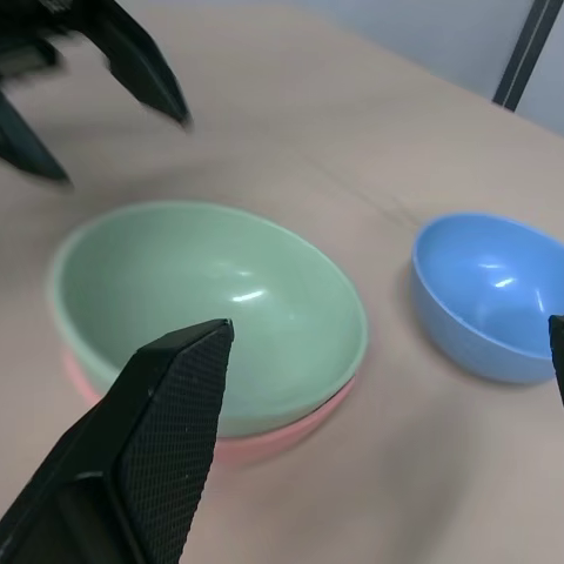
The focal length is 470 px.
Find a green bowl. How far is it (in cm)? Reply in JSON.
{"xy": [286, 310], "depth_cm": 26.3}
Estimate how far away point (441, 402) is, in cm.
26.8
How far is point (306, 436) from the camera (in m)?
0.23
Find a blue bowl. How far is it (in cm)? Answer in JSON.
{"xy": [491, 276], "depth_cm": 33.5}
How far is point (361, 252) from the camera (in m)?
0.35
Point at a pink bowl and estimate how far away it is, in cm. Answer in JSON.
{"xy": [243, 451], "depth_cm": 21.1}
